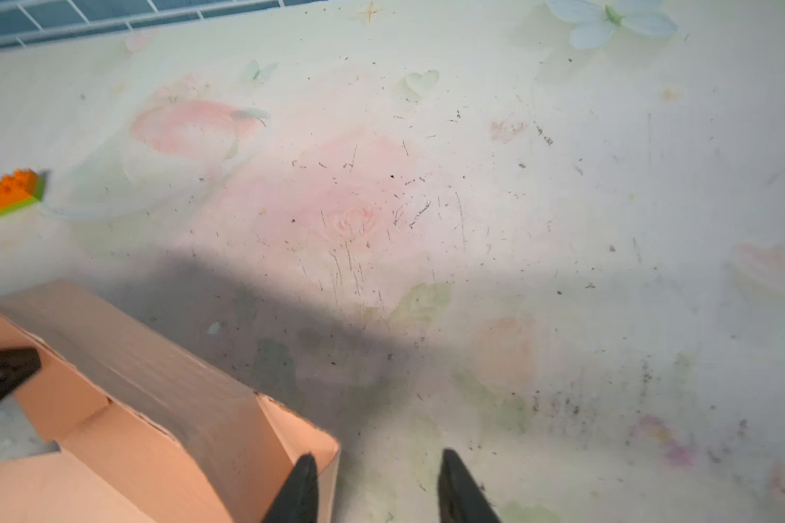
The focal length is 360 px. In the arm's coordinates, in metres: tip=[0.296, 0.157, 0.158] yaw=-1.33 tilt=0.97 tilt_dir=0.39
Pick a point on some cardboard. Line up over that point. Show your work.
Cardboard: at (36, 519)
Spot straight below the gripper: (419, 471)
Error right in the image ~ -0.260 m
Error up in the image ~ -0.026 m
Image right, in the arm's axes = (cos(yaw), sin(yaw)) = (cos(-1.33), sin(-1.33)) = (0.238, -0.971)
Image up, in the arm's axes = (-sin(yaw), cos(yaw)) = (0.971, 0.238)
Move = error right * image right + error up * image up = -0.260 * (0.238, -0.971) + (-0.026) * (0.971, 0.238) = (-0.087, 0.246) m
Goal = tip + move = (0.296, 0.157) + (-0.087, 0.246) = (0.209, 0.403) m
Distance to move = sqrt((-0.087)**2 + 0.246**2) = 0.261 m
Lined up already (within 0.02 m)? 0.261 >= 0.02, so no
